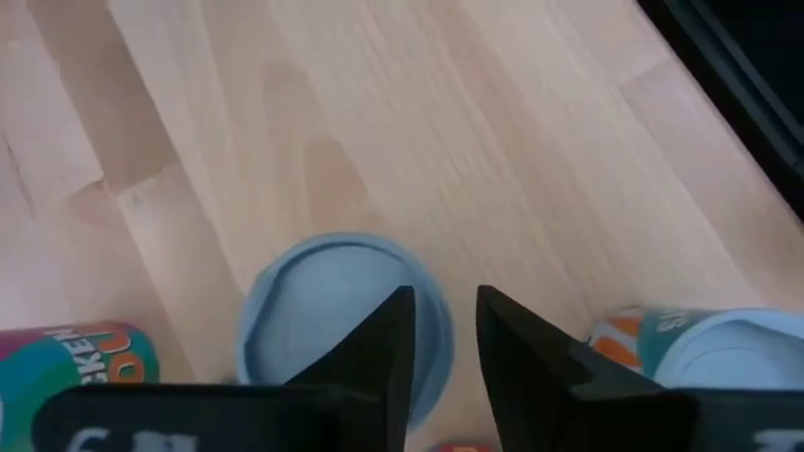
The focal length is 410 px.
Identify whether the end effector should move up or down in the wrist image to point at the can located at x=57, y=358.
Down.
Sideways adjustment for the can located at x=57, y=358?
156 millimetres left.
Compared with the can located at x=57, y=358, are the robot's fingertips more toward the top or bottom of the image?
Top.
